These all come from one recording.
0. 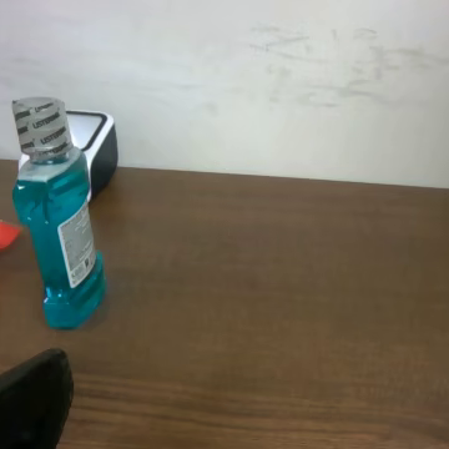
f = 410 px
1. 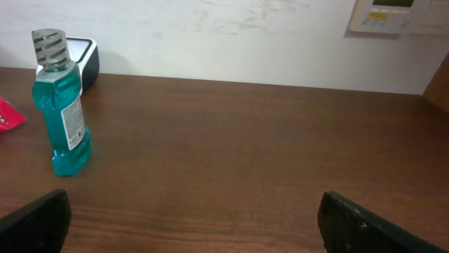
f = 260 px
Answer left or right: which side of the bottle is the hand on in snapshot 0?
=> Right
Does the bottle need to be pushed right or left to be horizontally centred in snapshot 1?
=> Right
